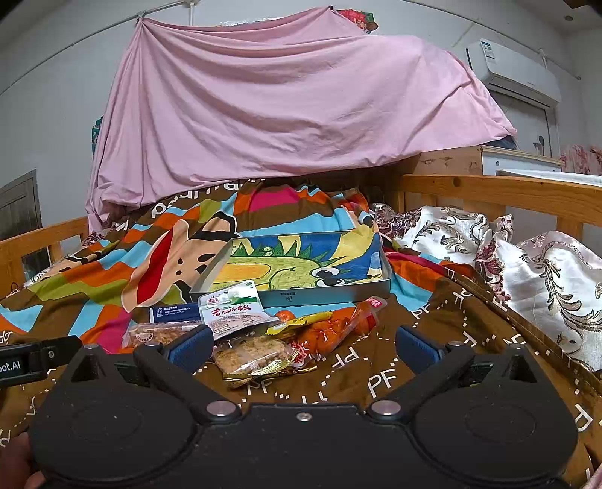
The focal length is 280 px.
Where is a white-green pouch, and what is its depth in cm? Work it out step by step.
Pixel: (233, 310)
Edge pixels: (201, 318), (260, 301)
Size in the image = √((260 - 201)² + (318 - 301)²) = 61 px
Physical size ≈ 9.8 cm
Depth = focal length · physical size / size in the image = 280 · 9.8 / 61 = 45.0 cm
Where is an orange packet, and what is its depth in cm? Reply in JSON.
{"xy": [339, 327], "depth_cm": 32.6}
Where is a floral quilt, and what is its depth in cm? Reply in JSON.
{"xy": [527, 263], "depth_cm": 27.7}
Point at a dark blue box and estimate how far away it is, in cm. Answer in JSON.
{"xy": [173, 313], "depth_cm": 42.9}
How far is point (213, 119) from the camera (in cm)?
88.9
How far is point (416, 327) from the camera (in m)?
0.338
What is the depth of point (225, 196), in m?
0.802
